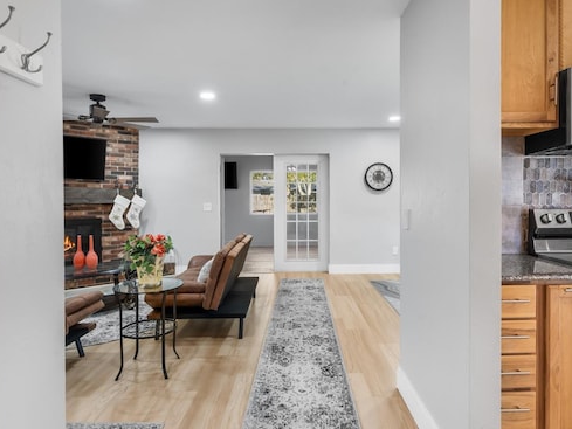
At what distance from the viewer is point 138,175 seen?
6.46 metres

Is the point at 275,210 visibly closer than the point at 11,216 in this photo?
No

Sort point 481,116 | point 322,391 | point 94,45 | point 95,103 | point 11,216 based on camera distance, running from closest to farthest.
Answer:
1. point 11,216
2. point 481,116
3. point 322,391
4. point 94,45
5. point 95,103

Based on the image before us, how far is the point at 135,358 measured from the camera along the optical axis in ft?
9.96

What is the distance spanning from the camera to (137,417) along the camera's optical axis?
223 centimetres

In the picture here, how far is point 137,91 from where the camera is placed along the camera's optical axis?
14.1 ft

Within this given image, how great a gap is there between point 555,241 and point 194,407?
2465 mm

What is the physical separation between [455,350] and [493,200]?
2.22 ft

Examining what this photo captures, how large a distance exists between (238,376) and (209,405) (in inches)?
15.1

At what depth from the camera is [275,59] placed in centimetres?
321

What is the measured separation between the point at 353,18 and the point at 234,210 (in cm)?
782

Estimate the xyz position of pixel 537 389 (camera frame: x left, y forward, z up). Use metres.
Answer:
(-1.21, 1.71, -0.85)

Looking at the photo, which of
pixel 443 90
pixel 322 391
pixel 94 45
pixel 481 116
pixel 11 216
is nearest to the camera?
pixel 11 216

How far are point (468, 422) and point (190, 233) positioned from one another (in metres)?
5.62

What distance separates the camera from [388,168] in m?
6.29

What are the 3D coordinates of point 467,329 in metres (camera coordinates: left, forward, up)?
(-0.74, 1.47, -0.47)

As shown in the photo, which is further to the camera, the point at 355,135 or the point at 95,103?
the point at 355,135

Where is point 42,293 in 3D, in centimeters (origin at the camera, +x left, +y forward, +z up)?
(76, 120, -25)

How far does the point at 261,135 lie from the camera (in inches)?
251

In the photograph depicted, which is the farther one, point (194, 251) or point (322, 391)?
point (194, 251)

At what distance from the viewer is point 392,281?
567cm

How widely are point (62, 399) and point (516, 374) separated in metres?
1.90

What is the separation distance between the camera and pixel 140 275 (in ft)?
9.56
